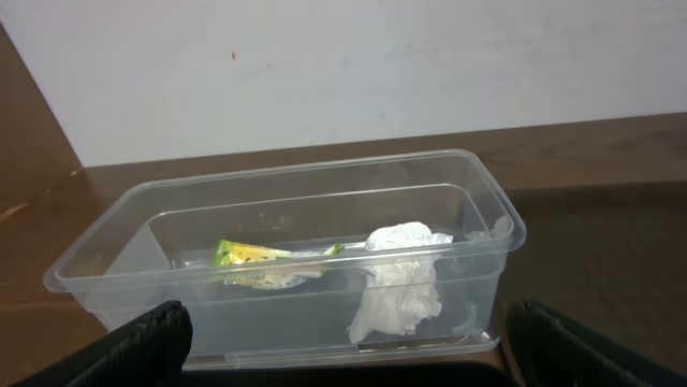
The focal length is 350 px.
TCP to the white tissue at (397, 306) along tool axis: 114 millimeters
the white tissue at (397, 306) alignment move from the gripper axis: Right: 36 millimeters and down: 106 millimeters
